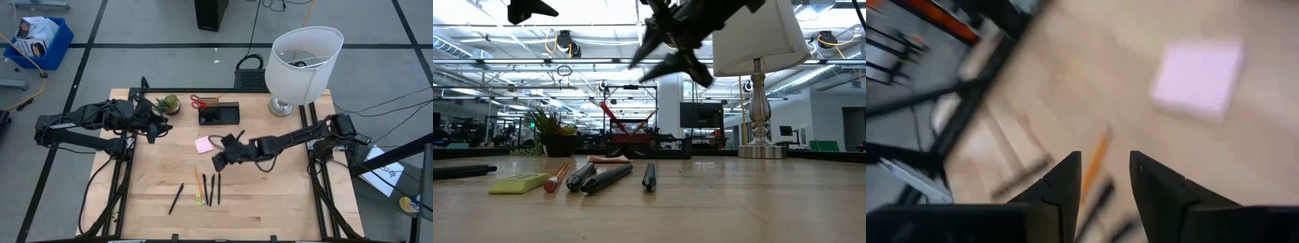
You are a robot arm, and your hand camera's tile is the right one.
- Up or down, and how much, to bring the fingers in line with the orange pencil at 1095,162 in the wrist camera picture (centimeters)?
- down 8.3 cm
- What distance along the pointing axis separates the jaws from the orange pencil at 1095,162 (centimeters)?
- 13.6 cm
